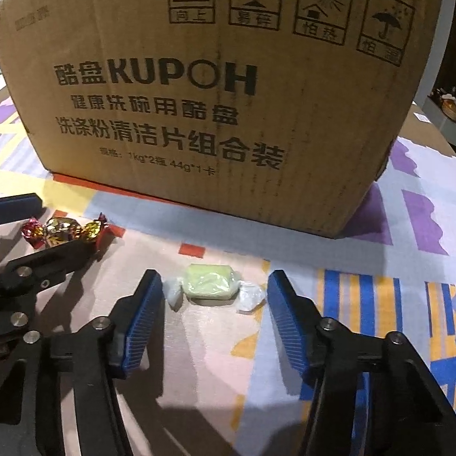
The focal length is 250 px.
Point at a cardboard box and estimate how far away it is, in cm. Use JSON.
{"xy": [243, 73], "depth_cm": 7.9}
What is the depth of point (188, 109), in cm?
9.8
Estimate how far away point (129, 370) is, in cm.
6.2
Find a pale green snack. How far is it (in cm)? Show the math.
Pixel: (205, 281)
Endpoints: (183, 280), (238, 283)
Span in pixels = sqrt((238 - 183)**2 + (283 - 280)**2) = 55 px
Actual span ~ 2.7 cm
Depth = focal length * actual span / span in pixels = 250 * 2.7 / 55 = 12.3 cm
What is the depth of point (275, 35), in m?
0.06
